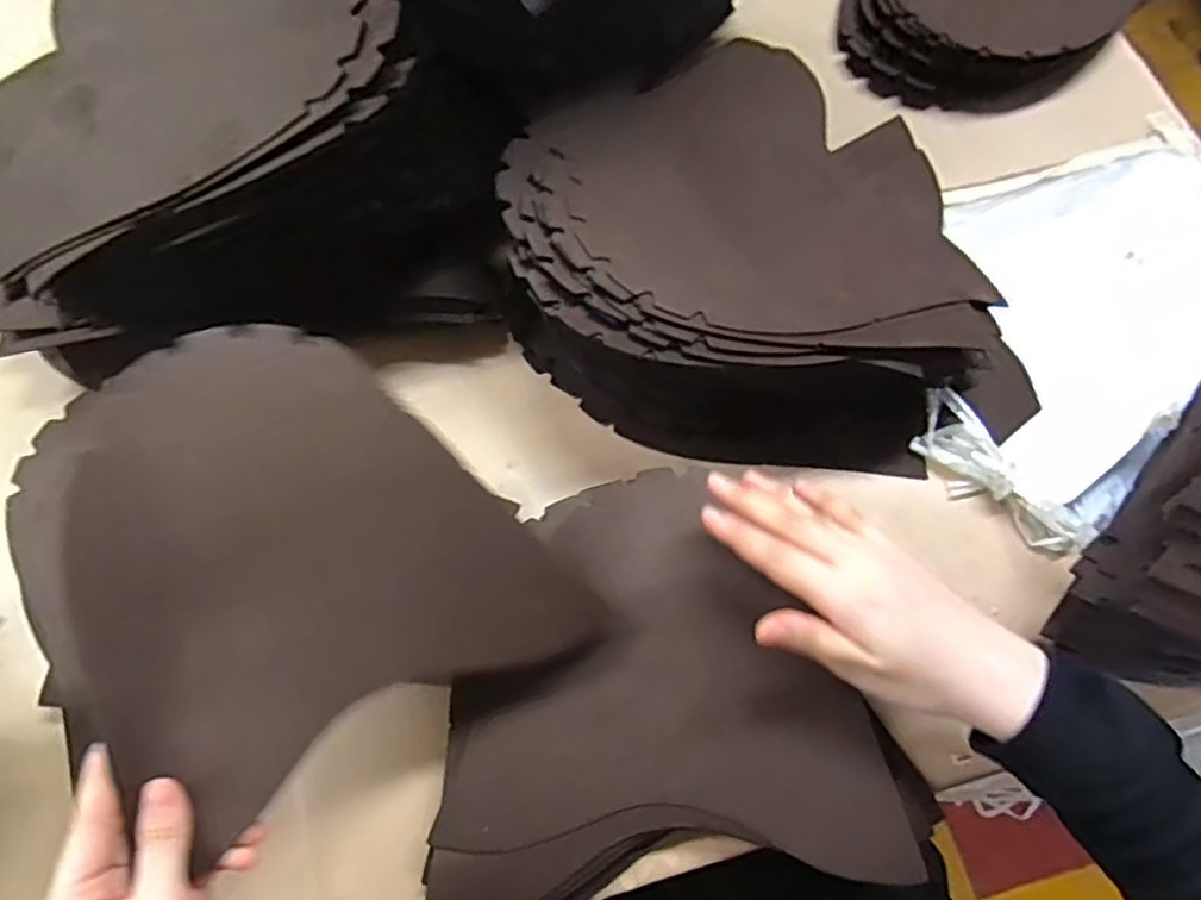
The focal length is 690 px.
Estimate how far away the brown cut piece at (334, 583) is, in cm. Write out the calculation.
Edge pixels: (60, 701), (460, 461)
Actual size ≈ 23.0 cm
Size in the image = √((460 − 60)² + (701 − 461)²) = 466 px
Distance = focal length × actual size ÷ size in the image = 690 × 23.0 ÷ 466 = 34.1 cm
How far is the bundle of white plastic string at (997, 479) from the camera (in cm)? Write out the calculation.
Edge pixels: (928, 394), (1082, 549)
Actual size ≈ 14.0 cm
Size in the image = √((1082 − 928)² + (549 − 394)²) = 218 px
Distance = focal length × actual size ÷ size in the image = 690 × 14.0 ÷ 218 = 44.3 cm
